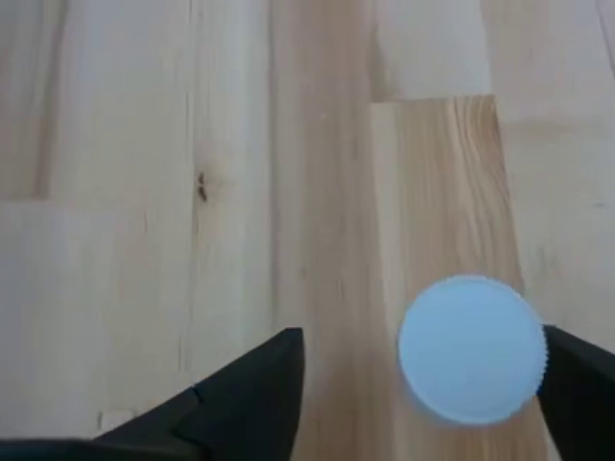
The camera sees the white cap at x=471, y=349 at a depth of 3in.
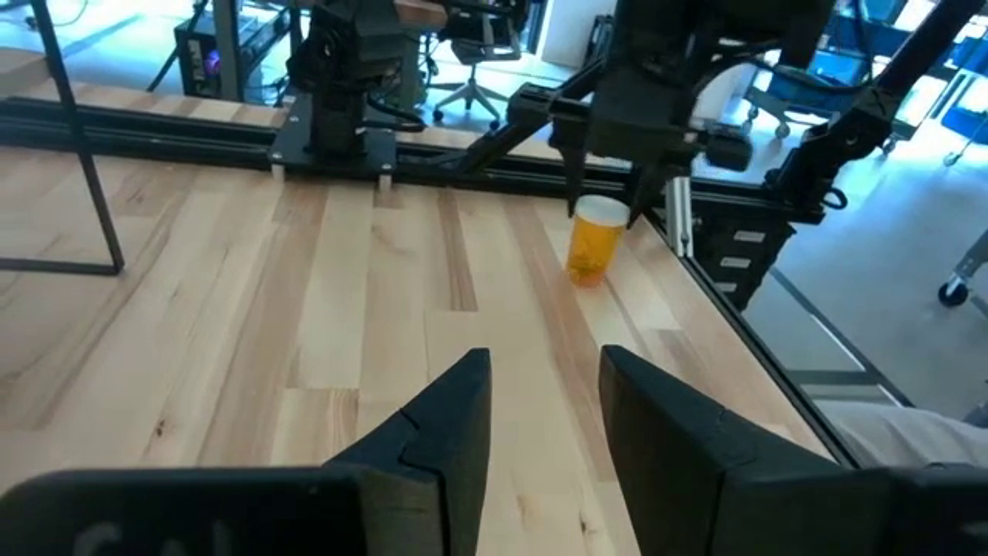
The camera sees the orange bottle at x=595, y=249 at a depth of 17in.
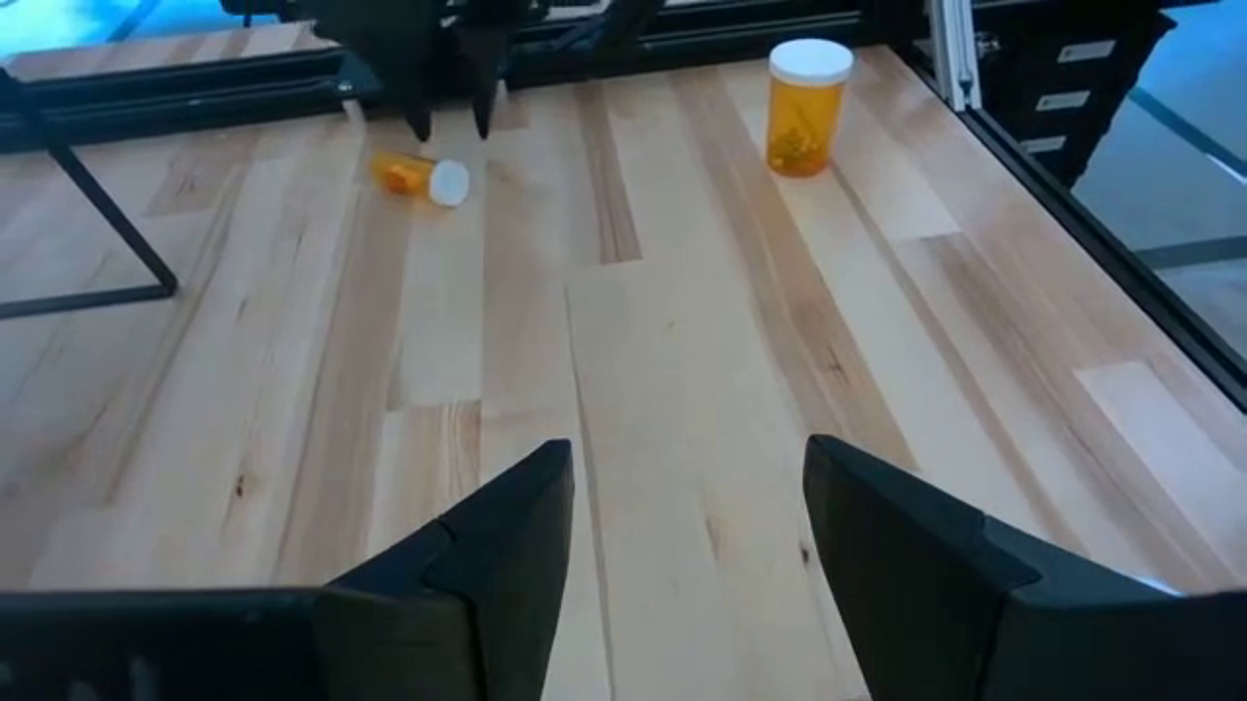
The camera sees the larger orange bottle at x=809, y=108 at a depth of 14in.
